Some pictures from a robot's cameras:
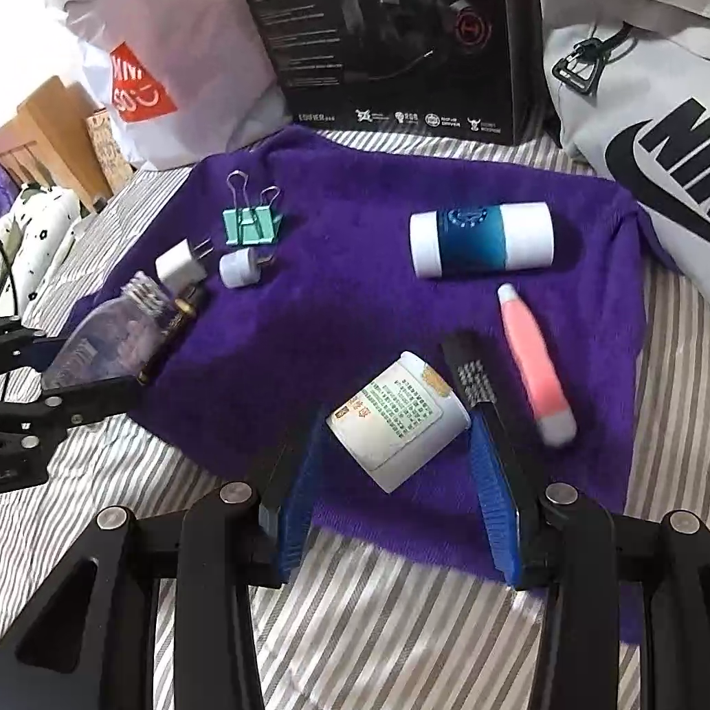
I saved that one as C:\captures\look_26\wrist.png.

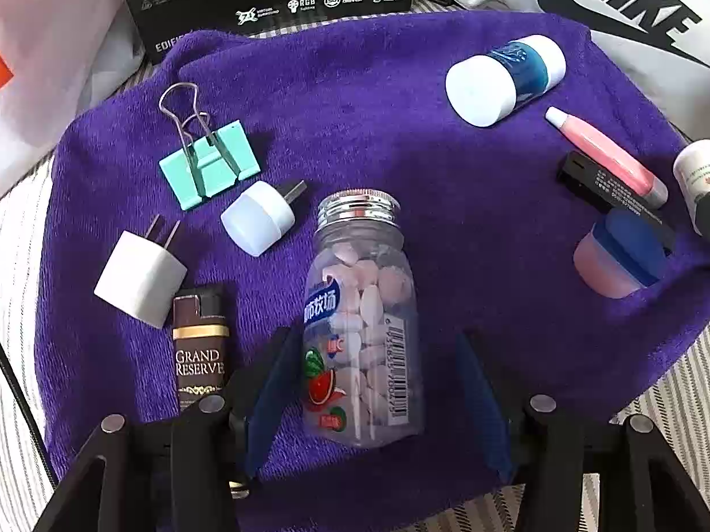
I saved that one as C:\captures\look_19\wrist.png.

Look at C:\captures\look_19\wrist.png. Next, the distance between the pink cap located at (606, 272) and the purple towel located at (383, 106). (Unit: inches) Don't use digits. Five inches.
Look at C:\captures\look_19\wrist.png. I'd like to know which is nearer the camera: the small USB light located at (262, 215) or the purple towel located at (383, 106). The small USB light.
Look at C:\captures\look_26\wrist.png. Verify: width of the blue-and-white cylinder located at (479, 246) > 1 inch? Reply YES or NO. YES.
